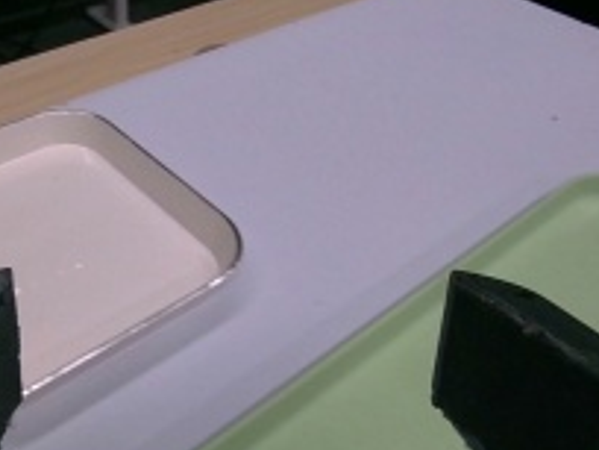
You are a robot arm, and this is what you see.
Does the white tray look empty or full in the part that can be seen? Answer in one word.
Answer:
Empty
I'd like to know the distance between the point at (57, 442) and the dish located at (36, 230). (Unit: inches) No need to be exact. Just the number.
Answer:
5
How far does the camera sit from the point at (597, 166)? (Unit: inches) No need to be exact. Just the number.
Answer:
16
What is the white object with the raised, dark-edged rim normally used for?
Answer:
Holding or carrying items
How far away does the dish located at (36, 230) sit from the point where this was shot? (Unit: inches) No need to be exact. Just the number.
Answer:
12
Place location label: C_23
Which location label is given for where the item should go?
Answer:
The item should go to the location labelled C_23.
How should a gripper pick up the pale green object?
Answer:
Grip its edge and keep it level
